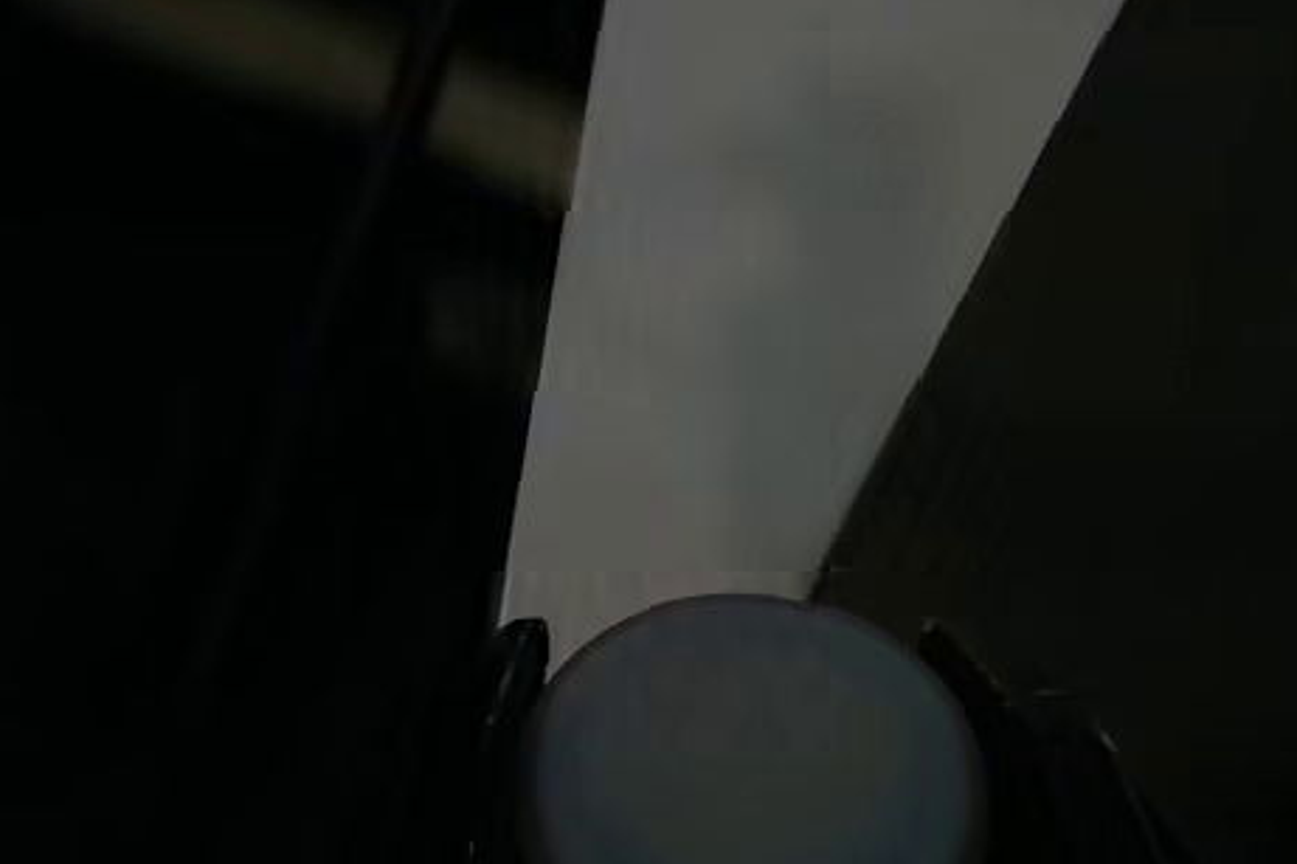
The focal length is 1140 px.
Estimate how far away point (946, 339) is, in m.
0.43
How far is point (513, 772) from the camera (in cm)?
8.5
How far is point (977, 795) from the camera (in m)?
0.09
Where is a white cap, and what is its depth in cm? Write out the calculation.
Pixel: (752, 778)
Edge pixels: (524, 849), (980, 849)
Size in pixels = 980 − 524 = 456 px
Real size ≈ 3.3 cm
Depth = focal length × real size / size in pixels = 1140 × 3.3 / 456 = 8.2 cm
